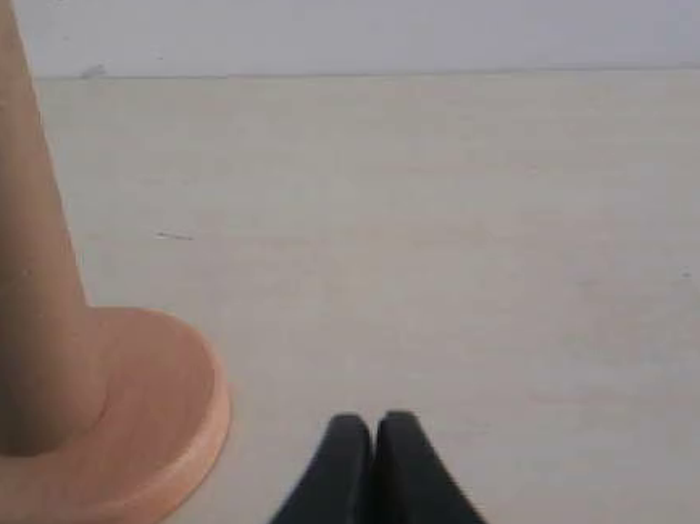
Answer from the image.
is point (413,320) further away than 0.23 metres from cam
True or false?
True.
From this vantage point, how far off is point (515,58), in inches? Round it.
Around 26 inches.
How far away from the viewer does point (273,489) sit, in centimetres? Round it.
Around 32 centimetres.
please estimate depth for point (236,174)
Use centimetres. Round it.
Around 54 centimetres.
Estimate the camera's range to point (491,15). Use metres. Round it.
Around 0.64 metres.
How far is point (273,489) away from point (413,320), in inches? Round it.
Around 5 inches.
